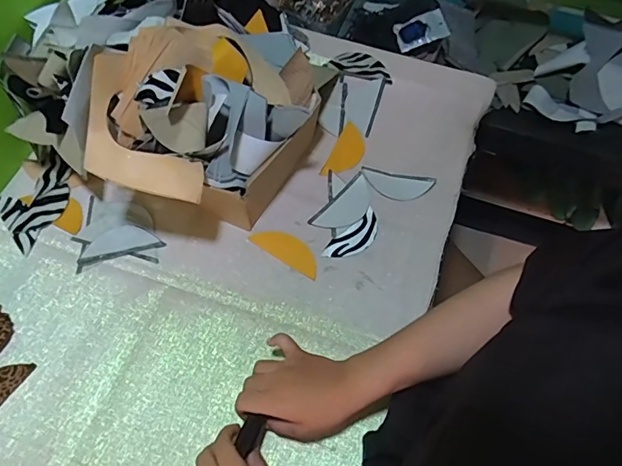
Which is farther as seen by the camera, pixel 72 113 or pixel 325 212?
pixel 325 212

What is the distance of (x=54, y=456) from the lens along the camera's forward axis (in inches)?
20.07

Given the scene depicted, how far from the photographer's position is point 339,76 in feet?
2.575

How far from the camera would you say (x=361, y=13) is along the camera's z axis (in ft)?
3.235

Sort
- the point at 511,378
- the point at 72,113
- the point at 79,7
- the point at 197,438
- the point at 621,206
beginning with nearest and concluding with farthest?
the point at 511,378 → the point at 72,113 → the point at 197,438 → the point at 79,7 → the point at 621,206

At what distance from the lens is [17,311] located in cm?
58.3

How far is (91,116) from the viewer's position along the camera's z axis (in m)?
0.482

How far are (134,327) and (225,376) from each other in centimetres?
12.9

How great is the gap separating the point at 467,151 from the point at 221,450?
0.542 meters

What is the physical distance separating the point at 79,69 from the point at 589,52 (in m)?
0.864

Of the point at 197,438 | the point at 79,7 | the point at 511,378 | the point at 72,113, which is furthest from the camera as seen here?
the point at 79,7

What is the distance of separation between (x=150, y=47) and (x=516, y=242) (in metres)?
1.279

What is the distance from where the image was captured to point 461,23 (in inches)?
37.55

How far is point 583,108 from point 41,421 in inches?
38.85

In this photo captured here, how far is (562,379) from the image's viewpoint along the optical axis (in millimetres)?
242

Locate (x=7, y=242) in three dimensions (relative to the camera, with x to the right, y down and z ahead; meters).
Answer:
(-0.397, 0.013, 0.623)

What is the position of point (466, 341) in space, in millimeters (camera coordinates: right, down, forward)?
(138, 97, 425)

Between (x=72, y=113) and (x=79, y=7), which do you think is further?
(x=79, y=7)

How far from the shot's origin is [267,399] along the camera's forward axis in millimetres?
485

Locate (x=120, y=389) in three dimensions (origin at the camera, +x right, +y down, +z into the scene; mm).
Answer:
(-219, 179, 547)

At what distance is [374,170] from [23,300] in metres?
0.497

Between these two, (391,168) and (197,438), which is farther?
(391,168)

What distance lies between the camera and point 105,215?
0.647 meters
